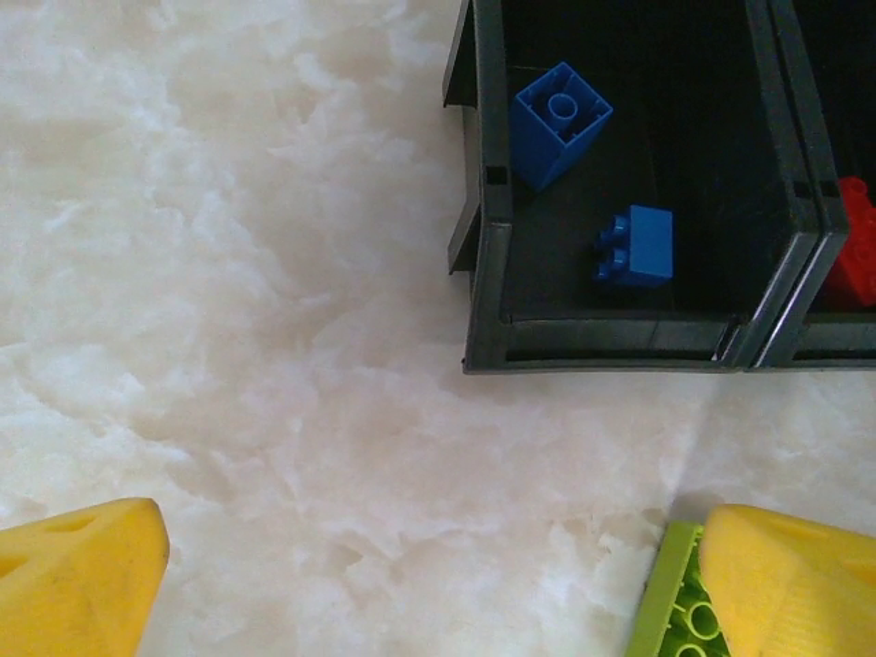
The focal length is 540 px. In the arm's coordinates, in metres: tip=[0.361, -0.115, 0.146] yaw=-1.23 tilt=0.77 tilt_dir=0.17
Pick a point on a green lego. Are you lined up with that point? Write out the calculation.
Green lego: pixel (678, 609)
Where the gripper would land if it went straight down: (378, 512)
Gap right in the image ≈ 0.115 m
Gap up in the image ≈ -0.034 m
Image right, in the arm's axes = (cos(yaw), sin(yaw)) = (cos(-1.23), sin(-1.23)) = (0.334, -0.942)
Image up, in the arm's axes = (-sin(yaw), cos(yaw)) = (0.942, 0.334)
Move = gap right × image right + gap up × image up = 0.115 × (0.334, -0.942) + (-0.034) × (0.942, 0.334) = (0.006, -0.120) m
Target = tip + move = (0.361, -0.115) + (0.006, -0.120) = (0.367, -0.235) m
Length of the move = √(0.006² + (-0.120)²) = 0.120 m
Lined up (within 0.02 m)? 0.120 ≥ 0.02, so no
